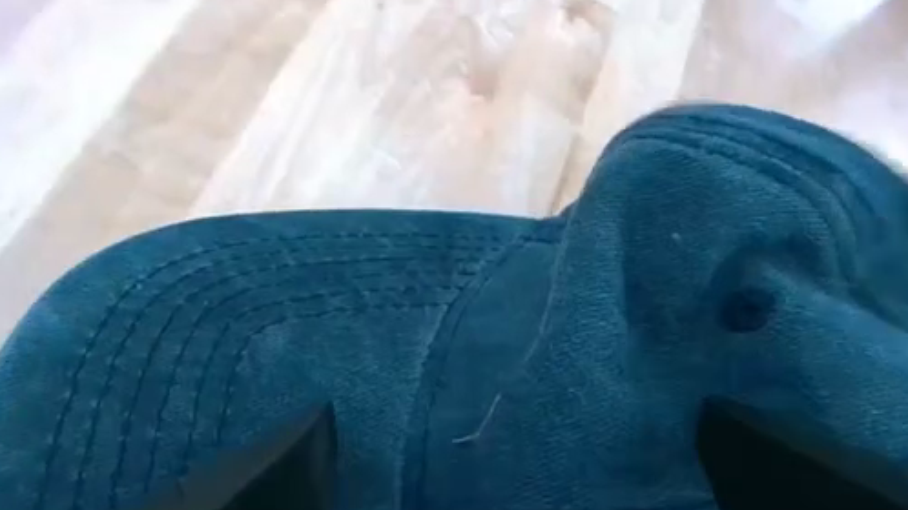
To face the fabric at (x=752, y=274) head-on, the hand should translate 5 cm right and 2 cm up.
